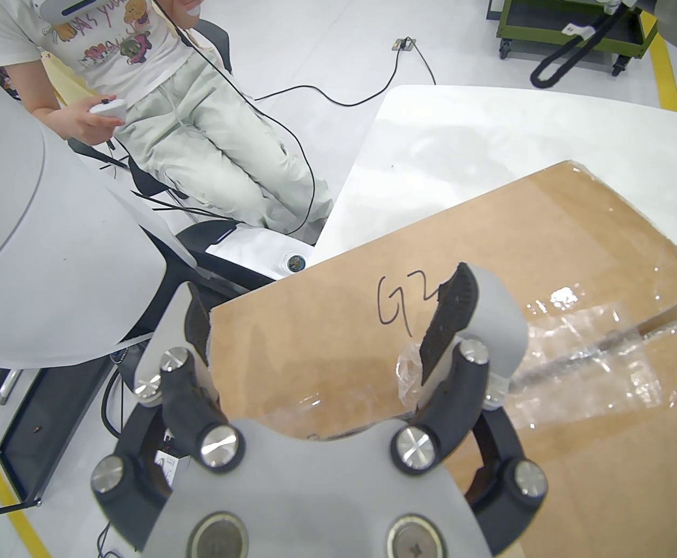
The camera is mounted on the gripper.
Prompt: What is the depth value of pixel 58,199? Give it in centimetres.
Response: 18.6 centimetres

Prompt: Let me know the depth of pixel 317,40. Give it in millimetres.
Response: 1596 millimetres

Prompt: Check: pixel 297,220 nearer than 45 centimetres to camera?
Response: no

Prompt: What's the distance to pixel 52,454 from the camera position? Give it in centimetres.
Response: 91.8 centimetres

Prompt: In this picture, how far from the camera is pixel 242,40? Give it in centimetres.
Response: 181.6 centimetres

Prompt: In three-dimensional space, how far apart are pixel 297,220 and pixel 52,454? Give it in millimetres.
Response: 1428 millimetres

